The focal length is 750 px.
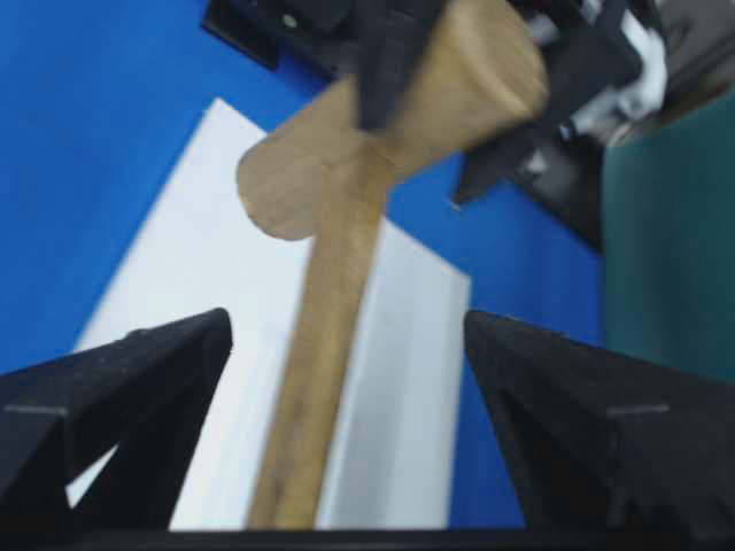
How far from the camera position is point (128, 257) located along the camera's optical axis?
1.199 ft

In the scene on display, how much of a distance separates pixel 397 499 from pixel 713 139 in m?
0.35

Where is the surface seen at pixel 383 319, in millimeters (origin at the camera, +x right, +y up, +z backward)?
(12, -20, -455)

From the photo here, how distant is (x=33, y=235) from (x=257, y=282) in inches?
4.58

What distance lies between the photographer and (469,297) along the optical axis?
20.22 inches

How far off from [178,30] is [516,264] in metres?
0.29

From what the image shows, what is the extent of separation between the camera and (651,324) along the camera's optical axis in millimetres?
526

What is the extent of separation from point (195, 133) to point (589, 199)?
1.256ft

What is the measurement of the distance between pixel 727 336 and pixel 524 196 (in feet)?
0.67

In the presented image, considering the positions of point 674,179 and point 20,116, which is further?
point 674,179

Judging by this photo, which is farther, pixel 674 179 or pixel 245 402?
pixel 674 179

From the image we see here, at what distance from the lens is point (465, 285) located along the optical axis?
0.52 metres

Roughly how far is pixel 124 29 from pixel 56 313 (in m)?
0.19

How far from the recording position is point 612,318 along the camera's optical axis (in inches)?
22.36

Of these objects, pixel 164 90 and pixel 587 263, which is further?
pixel 587 263

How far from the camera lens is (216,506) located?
0.33 meters

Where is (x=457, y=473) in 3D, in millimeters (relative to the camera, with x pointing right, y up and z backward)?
(56, -110, -440)

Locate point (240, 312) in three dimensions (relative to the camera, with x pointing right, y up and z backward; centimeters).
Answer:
(-6.4, -1.4, -39.0)

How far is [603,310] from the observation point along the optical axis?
0.58m

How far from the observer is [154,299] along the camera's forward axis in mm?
364

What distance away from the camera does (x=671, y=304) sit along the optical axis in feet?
1.70
